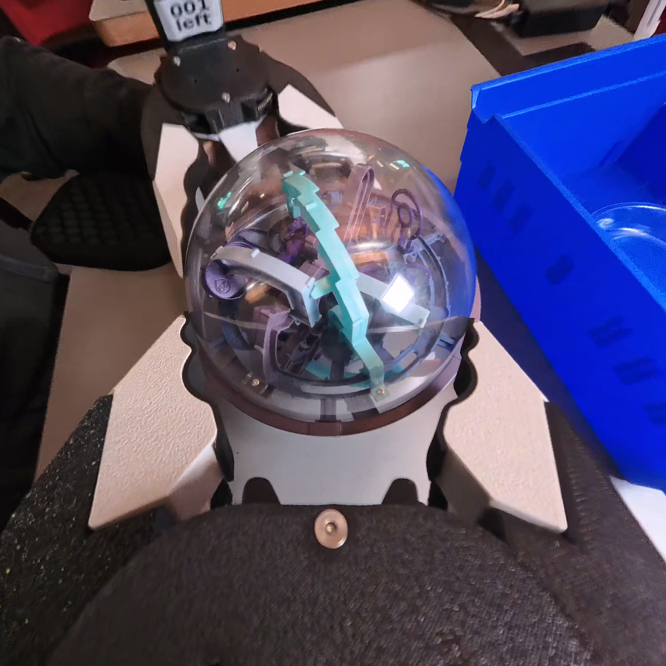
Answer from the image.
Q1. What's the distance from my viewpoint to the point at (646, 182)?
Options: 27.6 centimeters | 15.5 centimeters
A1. 27.6 centimeters

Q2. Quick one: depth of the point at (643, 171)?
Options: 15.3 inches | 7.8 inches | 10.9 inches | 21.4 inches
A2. 10.9 inches

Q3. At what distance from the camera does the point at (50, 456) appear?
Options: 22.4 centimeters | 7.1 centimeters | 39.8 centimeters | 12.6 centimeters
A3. 22.4 centimeters

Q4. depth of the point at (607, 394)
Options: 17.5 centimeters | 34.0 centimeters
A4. 17.5 centimeters

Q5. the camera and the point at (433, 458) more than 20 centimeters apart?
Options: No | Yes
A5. No

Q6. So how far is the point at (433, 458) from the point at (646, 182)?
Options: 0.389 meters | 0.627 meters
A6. 0.389 meters

